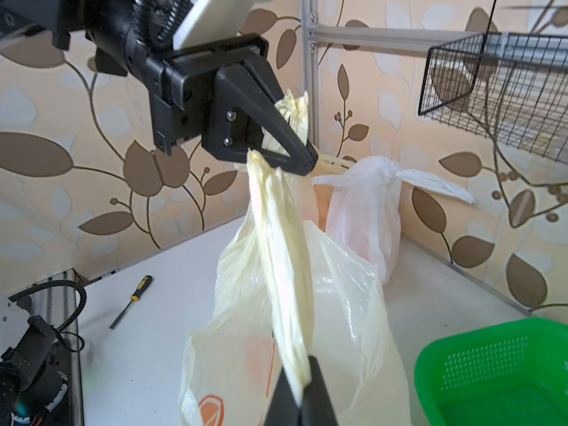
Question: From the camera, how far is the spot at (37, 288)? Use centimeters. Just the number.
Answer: 53.9

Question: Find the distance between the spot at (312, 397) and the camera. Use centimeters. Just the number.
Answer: 7.5

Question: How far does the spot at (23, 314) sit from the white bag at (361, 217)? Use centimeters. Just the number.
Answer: 54.9

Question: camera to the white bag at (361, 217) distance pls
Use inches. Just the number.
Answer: 21.3

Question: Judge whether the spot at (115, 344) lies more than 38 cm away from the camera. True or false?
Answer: true

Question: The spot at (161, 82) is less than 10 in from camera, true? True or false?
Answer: true

